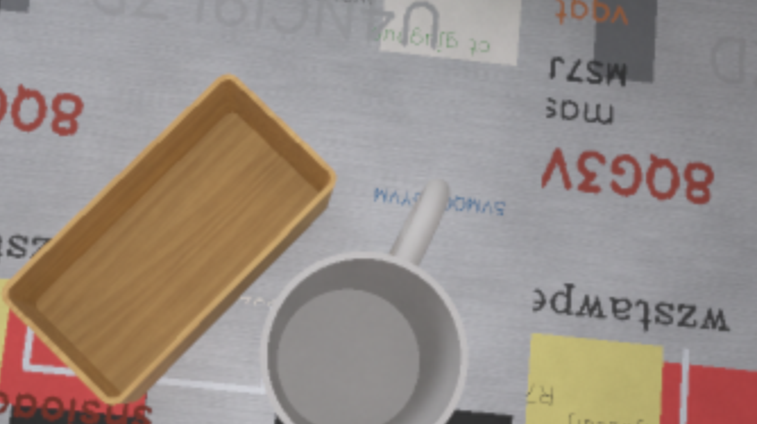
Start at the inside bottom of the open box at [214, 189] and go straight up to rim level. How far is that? 5 centimeters.
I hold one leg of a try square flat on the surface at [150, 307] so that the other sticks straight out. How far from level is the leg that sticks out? 90°.
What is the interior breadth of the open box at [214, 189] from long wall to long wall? 6 centimeters.
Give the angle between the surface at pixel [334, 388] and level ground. 0°.
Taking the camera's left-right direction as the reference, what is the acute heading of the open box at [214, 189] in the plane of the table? 46°.
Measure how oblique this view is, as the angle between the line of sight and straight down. 11°.
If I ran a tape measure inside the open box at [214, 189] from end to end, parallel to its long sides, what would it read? 12 centimeters.
